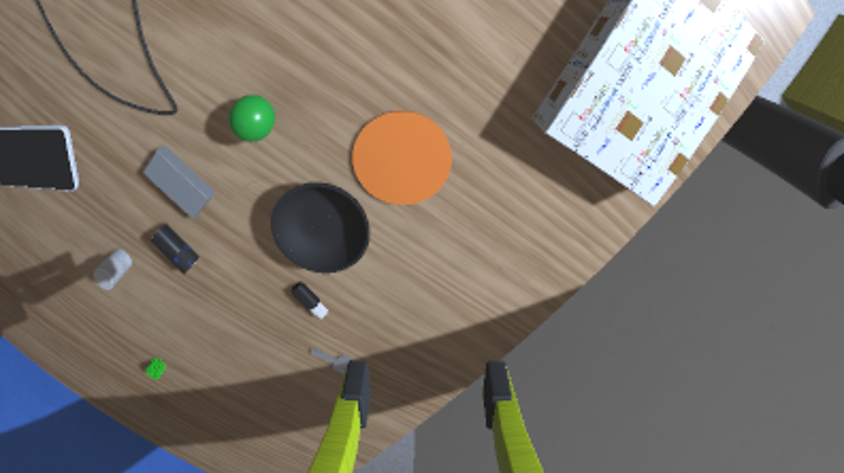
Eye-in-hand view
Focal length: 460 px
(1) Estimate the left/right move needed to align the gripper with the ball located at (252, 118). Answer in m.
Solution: left: 0.138
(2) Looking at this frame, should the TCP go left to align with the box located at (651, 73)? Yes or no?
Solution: no
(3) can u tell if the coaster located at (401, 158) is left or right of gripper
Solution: left
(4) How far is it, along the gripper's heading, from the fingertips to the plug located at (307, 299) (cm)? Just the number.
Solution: 26.5
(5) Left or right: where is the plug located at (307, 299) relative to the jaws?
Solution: left
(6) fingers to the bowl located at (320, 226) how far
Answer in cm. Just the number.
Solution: 30.4
